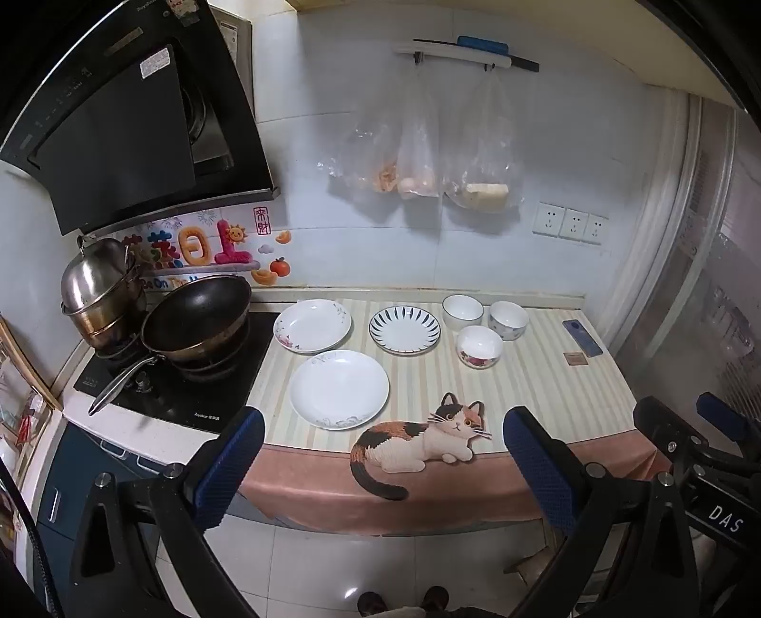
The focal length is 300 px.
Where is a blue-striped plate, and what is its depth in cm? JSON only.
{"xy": [404, 329], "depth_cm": 77.6}
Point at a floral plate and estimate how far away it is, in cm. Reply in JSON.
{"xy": [313, 325], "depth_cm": 78.8}
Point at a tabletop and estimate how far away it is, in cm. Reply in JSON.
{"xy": [547, 380], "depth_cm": 64.5}
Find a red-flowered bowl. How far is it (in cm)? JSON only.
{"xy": [480, 345], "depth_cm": 69.1}
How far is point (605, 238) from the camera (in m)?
0.703
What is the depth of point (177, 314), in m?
0.669
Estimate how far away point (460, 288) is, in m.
0.855
